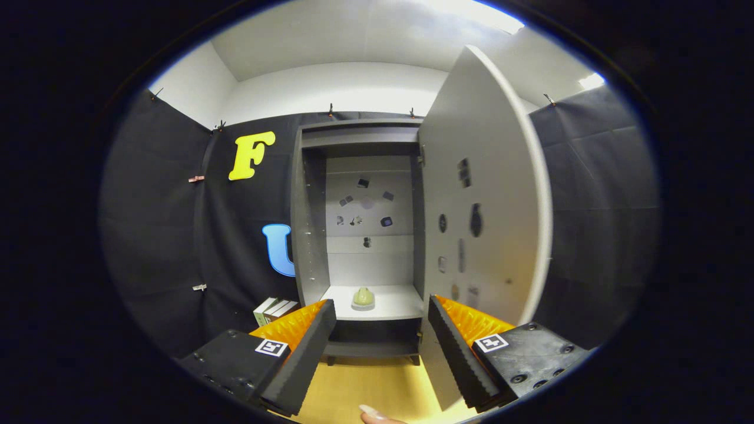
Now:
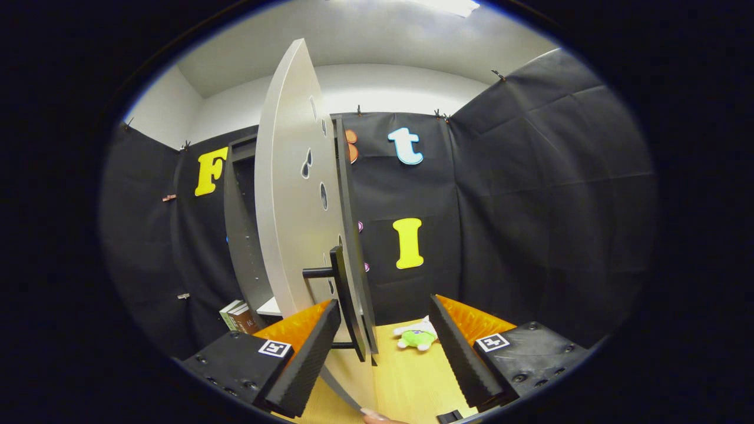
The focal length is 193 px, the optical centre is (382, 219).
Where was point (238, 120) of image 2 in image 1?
[280, 106]
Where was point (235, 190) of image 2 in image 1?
[302, 180]
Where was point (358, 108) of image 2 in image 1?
[411, 111]
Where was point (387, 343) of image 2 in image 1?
hidden
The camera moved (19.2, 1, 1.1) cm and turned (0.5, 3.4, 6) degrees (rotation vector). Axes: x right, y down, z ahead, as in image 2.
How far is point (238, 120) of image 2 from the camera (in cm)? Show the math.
In image 1: (280, 106)
Lens distortion: too large to triangulate
Depth ≈ 78.5 cm
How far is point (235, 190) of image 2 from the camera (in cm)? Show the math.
In image 1: (302, 180)
Lens distortion: too large to triangulate
Depth ≈ 46.7 cm
